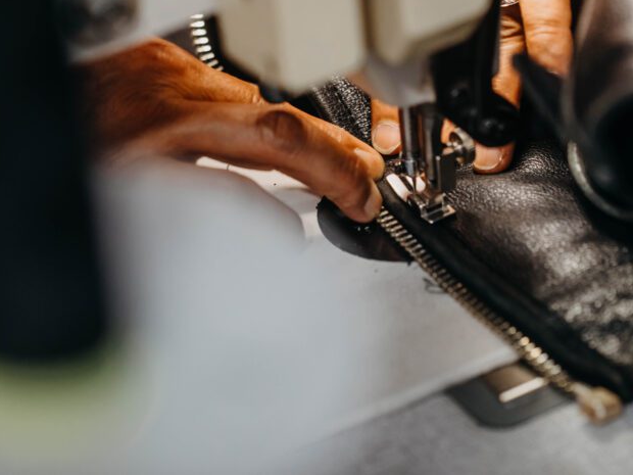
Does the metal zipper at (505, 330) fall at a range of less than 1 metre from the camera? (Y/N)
Y.
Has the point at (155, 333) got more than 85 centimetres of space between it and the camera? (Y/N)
N.
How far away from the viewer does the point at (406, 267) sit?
Around 67.6 centimetres.
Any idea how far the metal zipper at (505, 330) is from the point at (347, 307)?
Around 5.6 centimetres.
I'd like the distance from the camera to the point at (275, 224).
Around 68.7 centimetres.
